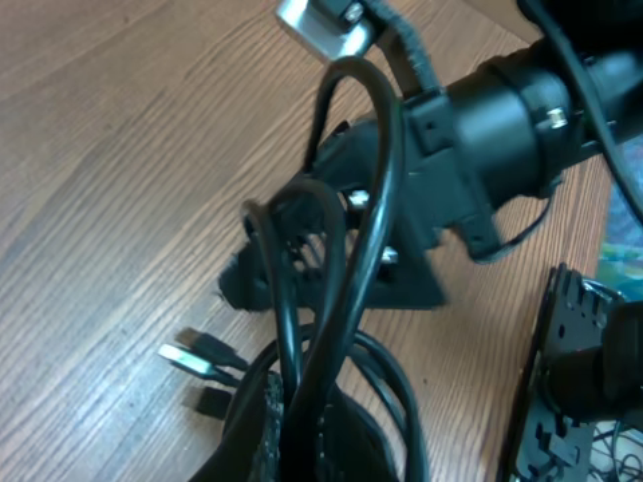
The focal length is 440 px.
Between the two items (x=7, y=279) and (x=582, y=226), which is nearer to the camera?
(x=7, y=279)

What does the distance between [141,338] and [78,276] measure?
3.01 inches

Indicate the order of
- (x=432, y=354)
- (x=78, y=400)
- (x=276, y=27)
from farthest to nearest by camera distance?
(x=276, y=27) → (x=432, y=354) → (x=78, y=400)

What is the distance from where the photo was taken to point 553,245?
548 millimetres

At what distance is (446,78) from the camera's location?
0.628 meters

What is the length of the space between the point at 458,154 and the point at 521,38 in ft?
2.330

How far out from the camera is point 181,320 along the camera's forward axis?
37.2 cm

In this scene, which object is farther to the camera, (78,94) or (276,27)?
(276,27)

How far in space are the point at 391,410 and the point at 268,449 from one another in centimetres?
33.0

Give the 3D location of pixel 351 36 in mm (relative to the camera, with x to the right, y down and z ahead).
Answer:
(12, -81, 173)

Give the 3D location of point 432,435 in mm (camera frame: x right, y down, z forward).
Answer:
(100, 177, 396)

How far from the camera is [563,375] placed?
392 mm

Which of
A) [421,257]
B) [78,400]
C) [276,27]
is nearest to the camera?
[421,257]

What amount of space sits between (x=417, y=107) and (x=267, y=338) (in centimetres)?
28.4

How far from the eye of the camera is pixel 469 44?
682 millimetres

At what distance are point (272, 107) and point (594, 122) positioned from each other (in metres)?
0.392

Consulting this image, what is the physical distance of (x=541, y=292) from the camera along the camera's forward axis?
0.510 m

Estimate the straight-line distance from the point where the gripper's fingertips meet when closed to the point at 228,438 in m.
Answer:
0.032

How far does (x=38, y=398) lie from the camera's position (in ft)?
1.034

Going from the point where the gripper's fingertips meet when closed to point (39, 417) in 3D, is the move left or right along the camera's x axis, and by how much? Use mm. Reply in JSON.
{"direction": "left", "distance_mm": 203}

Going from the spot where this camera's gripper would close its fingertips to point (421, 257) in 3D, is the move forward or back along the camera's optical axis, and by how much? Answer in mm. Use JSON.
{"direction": "forward", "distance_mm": 51}

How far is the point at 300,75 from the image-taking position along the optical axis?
0.544m

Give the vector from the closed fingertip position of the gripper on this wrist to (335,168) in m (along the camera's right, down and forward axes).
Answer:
(0.009, -0.058, 0.050)

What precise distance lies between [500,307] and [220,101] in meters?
0.386

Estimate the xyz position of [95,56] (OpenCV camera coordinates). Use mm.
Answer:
(-247, -201, 463)

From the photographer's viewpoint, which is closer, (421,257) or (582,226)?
(421,257)

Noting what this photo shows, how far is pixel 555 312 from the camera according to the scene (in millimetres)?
471
